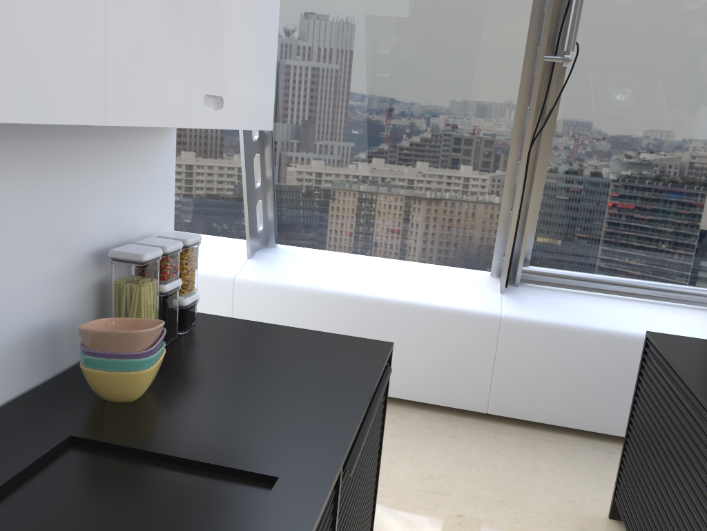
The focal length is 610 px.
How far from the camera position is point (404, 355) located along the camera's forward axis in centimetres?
347

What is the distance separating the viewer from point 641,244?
349 cm

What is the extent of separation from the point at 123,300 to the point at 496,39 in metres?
2.37

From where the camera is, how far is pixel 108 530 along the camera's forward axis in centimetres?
107

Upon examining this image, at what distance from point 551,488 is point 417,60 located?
226 centimetres

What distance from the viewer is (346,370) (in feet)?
5.95

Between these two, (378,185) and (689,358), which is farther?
(378,185)

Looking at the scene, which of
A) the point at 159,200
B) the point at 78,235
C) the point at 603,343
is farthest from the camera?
the point at 603,343

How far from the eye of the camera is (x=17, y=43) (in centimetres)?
89

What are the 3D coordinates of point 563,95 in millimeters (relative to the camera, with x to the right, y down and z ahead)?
(1101, -890, 3216)

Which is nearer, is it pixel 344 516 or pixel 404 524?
pixel 344 516

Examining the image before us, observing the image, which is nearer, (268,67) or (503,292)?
(268,67)

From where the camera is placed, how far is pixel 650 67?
3.06m

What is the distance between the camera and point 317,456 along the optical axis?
1.33 meters

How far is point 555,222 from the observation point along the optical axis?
3550 mm

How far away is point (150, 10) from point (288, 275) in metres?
2.46

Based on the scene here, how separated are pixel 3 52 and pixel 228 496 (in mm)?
857

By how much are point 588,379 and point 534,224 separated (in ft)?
3.00

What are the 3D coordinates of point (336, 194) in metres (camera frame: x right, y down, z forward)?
(-0.10, -0.44, 3.78)

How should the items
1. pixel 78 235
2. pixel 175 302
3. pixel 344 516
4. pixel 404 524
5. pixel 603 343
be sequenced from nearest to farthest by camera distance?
1. pixel 344 516
2. pixel 78 235
3. pixel 175 302
4. pixel 404 524
5. pixel 603 343

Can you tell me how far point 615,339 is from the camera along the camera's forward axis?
3.21m

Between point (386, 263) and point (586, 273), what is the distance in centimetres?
119

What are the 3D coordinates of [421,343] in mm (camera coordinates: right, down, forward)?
(381, 439, 3433)
